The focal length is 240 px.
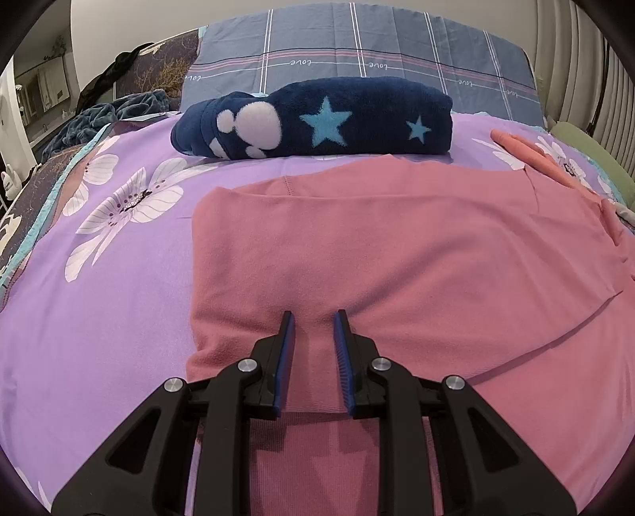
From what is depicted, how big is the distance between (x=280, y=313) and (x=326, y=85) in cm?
23.8

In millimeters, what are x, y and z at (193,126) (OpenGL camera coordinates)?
(-163, 176, -264)

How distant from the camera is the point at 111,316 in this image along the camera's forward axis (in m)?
0.122

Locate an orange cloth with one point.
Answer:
(528,154)

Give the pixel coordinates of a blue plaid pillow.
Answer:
[357, 43]

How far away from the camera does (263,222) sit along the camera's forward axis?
153 mm

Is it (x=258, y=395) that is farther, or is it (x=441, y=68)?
(x=441, y=68)

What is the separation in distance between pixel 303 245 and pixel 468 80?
100.3cm

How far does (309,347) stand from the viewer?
0.108 m

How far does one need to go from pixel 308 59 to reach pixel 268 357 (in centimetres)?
83.4

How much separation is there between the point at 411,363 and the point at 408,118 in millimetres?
218

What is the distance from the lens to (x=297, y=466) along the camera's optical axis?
7.0cm

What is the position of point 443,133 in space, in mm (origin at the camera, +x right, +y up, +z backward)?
(132, 128, -204)

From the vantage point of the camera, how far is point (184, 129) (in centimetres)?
27.0

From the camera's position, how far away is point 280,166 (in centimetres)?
22.9

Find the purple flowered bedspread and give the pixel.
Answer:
[103,285]

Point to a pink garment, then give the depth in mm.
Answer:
(397, 254), 133 mm

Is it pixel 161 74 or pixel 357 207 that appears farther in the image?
pixel 161 74

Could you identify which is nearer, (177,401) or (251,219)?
(177,401)

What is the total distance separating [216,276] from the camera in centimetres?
12.7

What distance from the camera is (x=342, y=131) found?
227 mm
